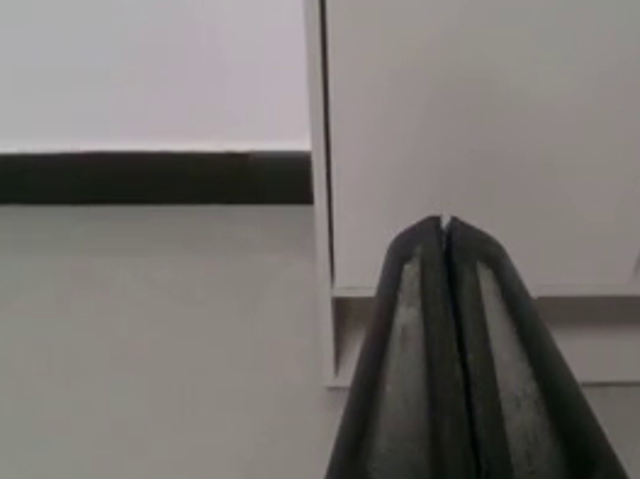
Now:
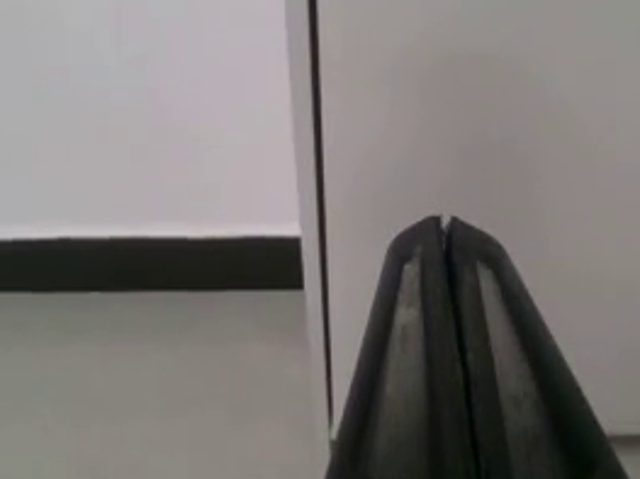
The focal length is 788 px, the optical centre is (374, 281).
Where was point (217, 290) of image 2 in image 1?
[232, 202]
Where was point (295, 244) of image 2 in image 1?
[301, 157]
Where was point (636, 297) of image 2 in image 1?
[586, 150]
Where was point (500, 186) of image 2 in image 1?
[472, 42]
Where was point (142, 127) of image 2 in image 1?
[168, 46]
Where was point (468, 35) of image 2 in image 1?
out of view
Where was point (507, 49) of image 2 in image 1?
out of view
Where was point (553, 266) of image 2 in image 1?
[517, 118]
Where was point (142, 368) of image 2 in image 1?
[166, 265]
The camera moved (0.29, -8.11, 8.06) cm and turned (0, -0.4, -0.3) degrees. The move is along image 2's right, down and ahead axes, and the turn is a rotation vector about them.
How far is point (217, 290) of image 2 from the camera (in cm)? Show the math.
Match in image 1: (232, 202)
Lens distortion: small
Corrected for the turn = (232, 202) rotated by (0, 0.4, 0.3) degrees = (238, 201)
Shift in y = 201 - 290 = -89 px
Pixels from centre = 201 - 281 = -80 px
Depth = (focal length * move down - pixels from centre * move ahead) / shift = (788 * (-8.11) - (-80) * 8.06) / (-89) = (-6390.68 - (-644.8)) / (-89) = -5745.88 / (-89) = 64.6 cm
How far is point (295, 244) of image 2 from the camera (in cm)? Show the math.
Match in image 1: (301, 157)
Lens distortion: small
Corrected for the turn = (301, 157) rotated by (0, 0.4, 0.3) degrees = (307, 157)
Shift in y = 157 - 244 = -87 px
Pixels from centre = 157 - 281 = -124 px
Depth = (focal length * move down - pixels from centre * move ahead) / shift = (788 * (-8.11) - (-124) * 8.06) / (-87) = (-6390.68 - (-999.44)) / (-87) = -5391.24 / (-87) = 62.0 cm
